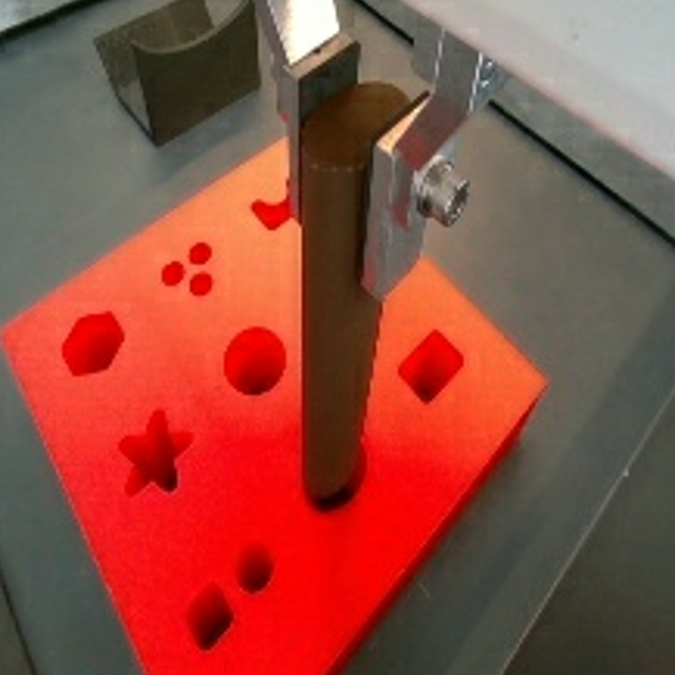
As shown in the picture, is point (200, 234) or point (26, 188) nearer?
point (200, 234)

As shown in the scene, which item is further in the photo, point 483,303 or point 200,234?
point 483,303

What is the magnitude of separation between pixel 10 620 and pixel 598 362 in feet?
1.262

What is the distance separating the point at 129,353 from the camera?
276 millimetres

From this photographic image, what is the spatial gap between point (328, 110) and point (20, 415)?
285 millimetres

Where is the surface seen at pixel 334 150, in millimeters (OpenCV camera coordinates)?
(-1, -35, 121)

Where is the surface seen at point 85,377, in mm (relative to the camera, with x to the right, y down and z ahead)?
(-141, 17, 267)

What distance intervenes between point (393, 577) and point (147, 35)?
0.454 m

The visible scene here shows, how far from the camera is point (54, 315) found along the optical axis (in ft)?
0.937

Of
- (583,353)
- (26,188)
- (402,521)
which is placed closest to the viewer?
(402,521)

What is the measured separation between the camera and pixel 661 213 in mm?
412

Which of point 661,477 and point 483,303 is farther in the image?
point 483,303

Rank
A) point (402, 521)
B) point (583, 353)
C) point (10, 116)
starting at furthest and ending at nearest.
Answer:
point (10, 116) > point (583, 353) > point (402, 521)

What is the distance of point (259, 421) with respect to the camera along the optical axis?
0.856 feet

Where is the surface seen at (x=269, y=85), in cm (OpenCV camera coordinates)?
(-7.0, -19.3, 49.1)

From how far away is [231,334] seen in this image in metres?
0.285

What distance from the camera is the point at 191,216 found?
32.8 cm

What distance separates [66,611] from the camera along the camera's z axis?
0.258m

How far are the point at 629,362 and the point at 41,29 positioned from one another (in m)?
0.627

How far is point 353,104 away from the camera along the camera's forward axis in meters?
0.130

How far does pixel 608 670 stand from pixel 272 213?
269mm

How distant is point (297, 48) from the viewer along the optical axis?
0.393 feet

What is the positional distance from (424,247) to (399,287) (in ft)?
0.320
